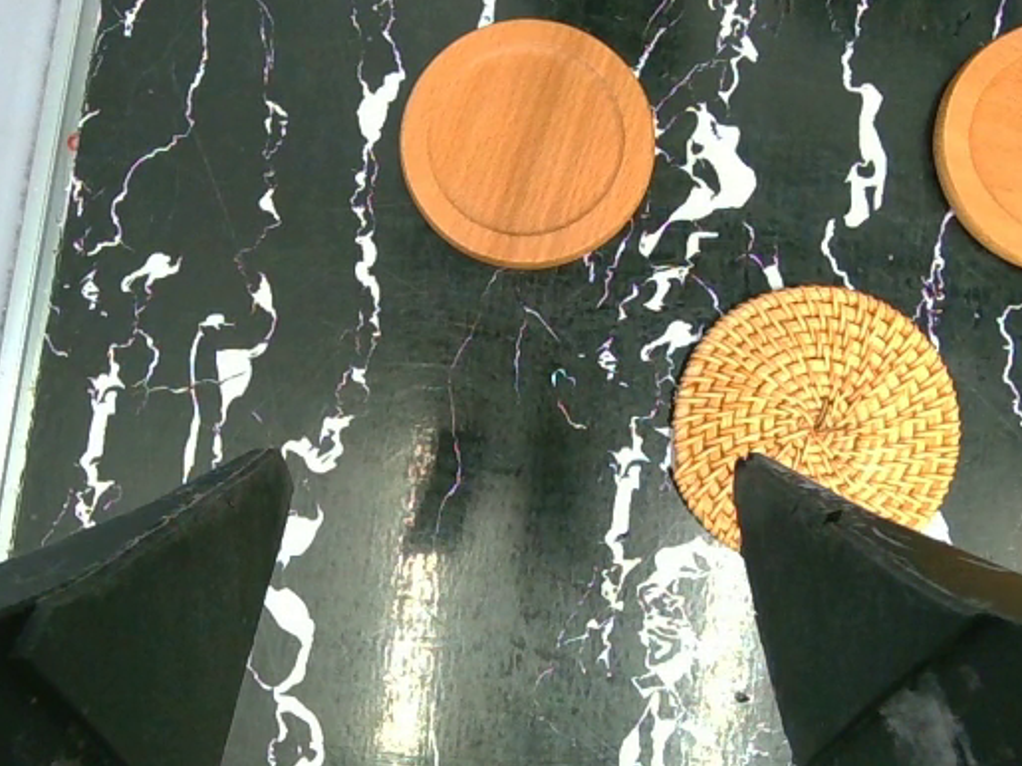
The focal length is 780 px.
Operator: To get to the woven coaster seen at <814, 376> in this view, which way must the wooden coaster seen at <526, 122> slide, left or right?
Robot: right
Operator: The woven coaster seen at <814, 376> doesn't move. Which direction in the frame, up or down, does the wooden coaster seen at <526, 122> have to travel to reach it?
Robot: down
Operator: Is the width of the wooden coaster seen at <526, 122> over 6 cm?
Robot: yes
